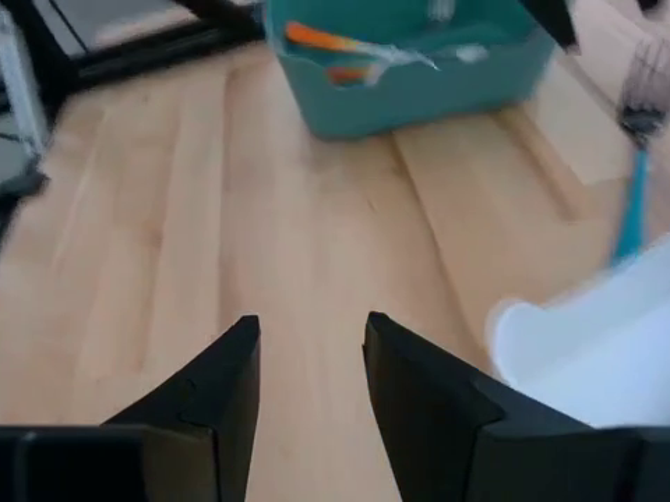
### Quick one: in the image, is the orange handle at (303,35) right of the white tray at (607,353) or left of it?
left

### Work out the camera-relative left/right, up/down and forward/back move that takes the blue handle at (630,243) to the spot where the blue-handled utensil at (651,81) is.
2.8 in right, 4.5 in up, 2.9 in forward

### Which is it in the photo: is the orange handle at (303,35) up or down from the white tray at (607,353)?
up

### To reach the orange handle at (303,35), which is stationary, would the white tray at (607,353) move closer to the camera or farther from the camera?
farther

